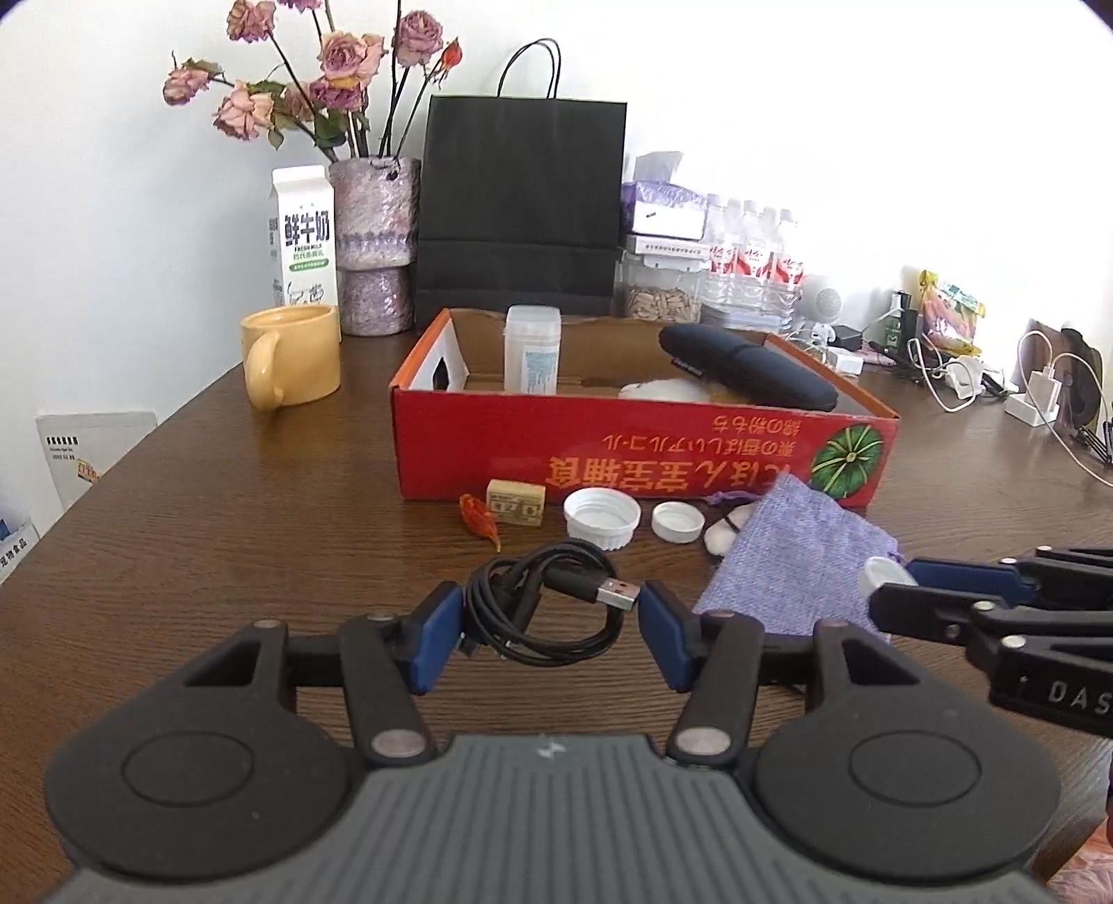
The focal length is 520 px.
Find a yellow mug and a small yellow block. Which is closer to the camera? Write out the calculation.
Yellow mug: pixel (291, 346), depth ≈ 40.7 cm
Small yellow block: pixel (515, 503), depth ≈ 28.5 cm
Comparison: 28.5 < 40.7
Closer to the camera: small yellow block
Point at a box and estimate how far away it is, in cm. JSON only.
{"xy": [461, 434], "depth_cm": 28.4}
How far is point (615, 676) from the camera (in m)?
0.201
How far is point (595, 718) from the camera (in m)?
0.182
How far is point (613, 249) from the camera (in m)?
0.620
